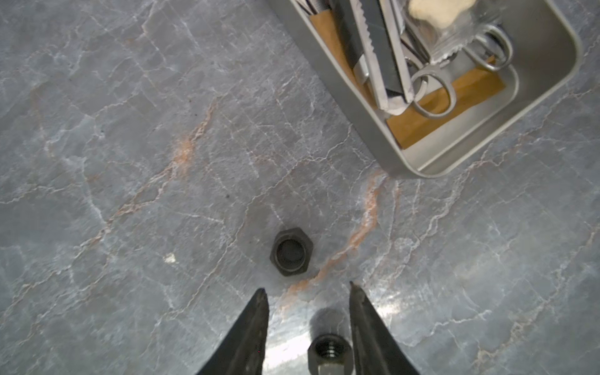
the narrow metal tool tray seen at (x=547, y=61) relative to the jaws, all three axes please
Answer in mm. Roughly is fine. 114 millimetres to the right, then 89 millimetres up, then 49 millimetres forward
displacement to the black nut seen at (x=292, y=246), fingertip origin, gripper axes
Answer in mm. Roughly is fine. 7 millimetres to the left, then 6 millimetres up, then 26 millimetres forward
